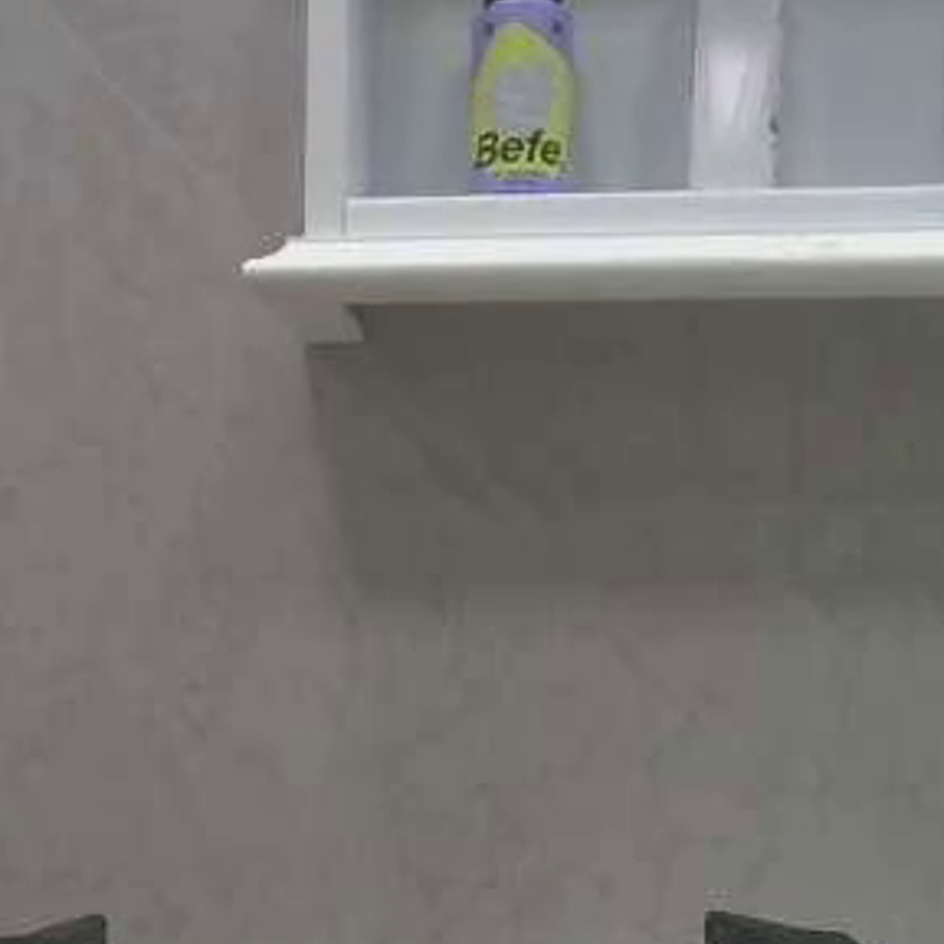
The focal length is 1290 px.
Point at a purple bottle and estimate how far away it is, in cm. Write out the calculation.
Pixel: (522, 70)
Edge pixels: (473, 62), (571, 62)
Apparent size = 571 − 473 = 98 px
Actual size ≈ 4.2 cm
Depth = focal length × actual size / apparent size = 1290 × 4.2 / 98 = 55.3 cm
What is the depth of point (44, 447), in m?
0.66
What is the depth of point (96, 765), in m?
0.66
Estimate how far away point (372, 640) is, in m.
0.64
